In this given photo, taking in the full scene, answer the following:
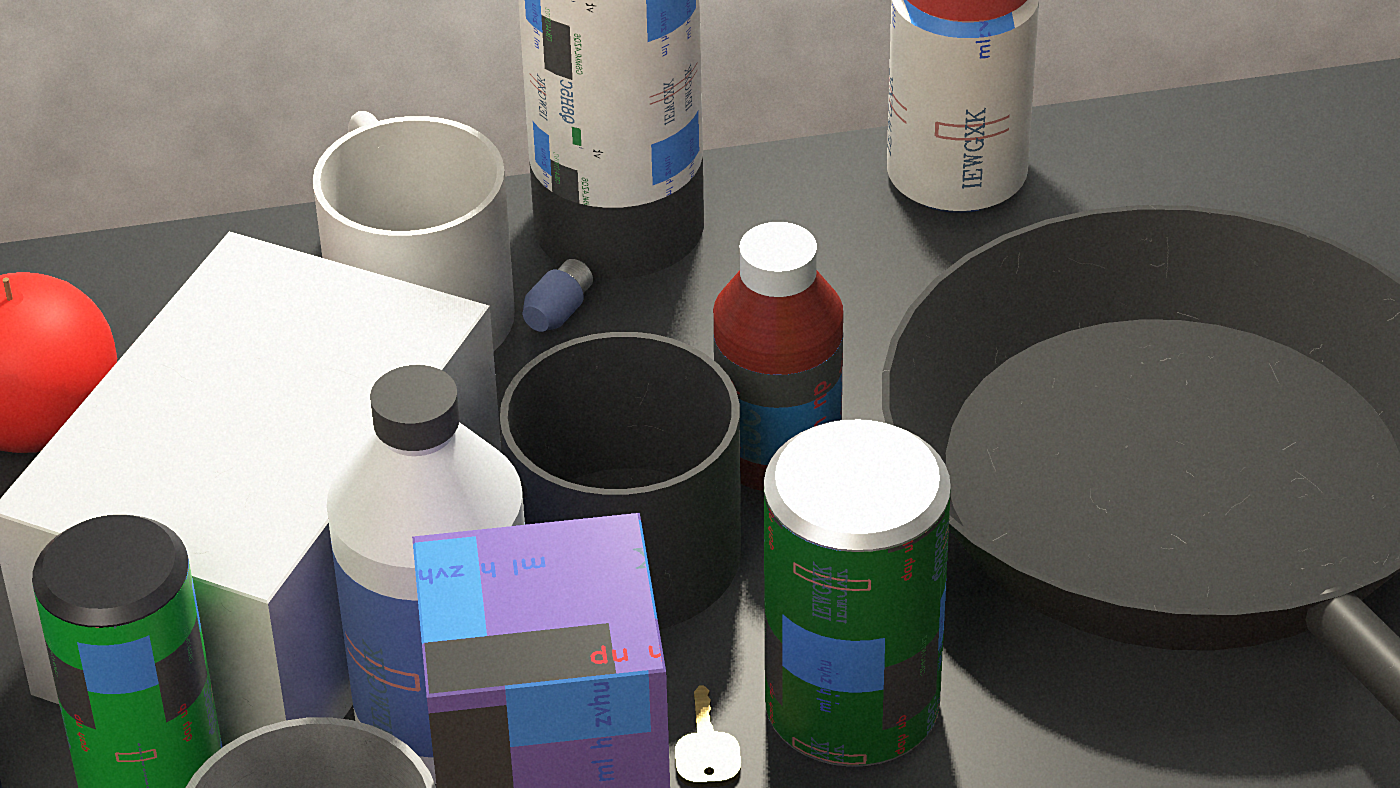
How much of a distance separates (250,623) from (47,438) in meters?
0.204

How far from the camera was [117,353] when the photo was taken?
137.1cm

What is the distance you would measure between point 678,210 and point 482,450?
0.289 m

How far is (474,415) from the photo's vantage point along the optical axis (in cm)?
125.5

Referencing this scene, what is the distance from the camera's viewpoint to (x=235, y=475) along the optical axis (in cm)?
117.1

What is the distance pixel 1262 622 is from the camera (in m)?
1.201

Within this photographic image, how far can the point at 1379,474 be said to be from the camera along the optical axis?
1.297 m

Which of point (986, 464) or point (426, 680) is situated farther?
point (986, 464)

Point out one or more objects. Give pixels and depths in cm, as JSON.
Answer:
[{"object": "plug", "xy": [557, 295], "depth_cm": 136.6}, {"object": "can", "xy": [854, 591], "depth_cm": 112.5}]

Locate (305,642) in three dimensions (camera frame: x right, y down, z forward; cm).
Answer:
(-14.3, 9.0, 116.3)

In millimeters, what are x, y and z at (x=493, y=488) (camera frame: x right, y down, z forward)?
(-72, 33, 1124)

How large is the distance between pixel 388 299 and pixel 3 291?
169mm

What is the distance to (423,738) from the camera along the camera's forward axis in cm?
117.4

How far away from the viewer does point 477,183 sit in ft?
4.495

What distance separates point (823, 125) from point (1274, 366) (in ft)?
1.995

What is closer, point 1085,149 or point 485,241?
point 485,241

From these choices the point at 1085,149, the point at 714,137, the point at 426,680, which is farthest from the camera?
the point at 714,137

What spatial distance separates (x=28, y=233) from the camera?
1.853 m
